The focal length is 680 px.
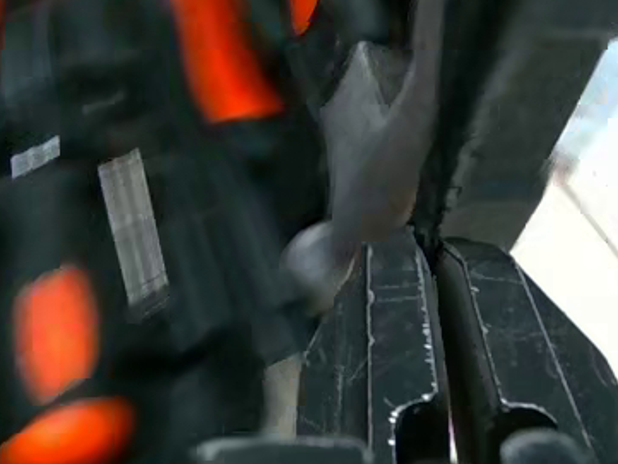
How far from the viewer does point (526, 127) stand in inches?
4.58

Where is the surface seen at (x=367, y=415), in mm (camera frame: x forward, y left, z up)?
(62, -6, -17)

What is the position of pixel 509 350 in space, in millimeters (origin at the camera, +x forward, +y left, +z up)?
(67, -20, -12)

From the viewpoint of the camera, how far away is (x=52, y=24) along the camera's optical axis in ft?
0.774

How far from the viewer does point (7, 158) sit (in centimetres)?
20.1

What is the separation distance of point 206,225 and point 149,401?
0.208ft

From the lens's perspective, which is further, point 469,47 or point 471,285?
point 469,47

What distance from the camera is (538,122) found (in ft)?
0.383

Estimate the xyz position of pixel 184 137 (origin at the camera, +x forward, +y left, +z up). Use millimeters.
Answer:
(231, 41, 31)

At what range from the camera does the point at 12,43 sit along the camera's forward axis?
0.227 m

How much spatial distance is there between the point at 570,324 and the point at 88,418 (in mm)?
120

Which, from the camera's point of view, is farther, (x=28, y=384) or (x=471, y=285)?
(x=28, y=384)

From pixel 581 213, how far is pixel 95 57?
31.3 cm

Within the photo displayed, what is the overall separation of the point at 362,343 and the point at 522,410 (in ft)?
0.060

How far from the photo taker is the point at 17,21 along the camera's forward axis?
9.23 inches

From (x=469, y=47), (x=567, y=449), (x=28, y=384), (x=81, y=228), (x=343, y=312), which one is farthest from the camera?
(x=81, y=228)

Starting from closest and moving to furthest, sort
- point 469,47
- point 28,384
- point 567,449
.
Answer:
point 567,449
point 469,47
point 28,384

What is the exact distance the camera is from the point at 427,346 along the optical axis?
0.226 feet

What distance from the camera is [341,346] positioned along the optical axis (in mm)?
73

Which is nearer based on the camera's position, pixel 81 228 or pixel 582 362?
pixel 582 362

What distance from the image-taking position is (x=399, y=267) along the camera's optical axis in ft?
0.298

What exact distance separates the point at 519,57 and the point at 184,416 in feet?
0.382

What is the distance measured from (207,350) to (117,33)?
0.397 feet
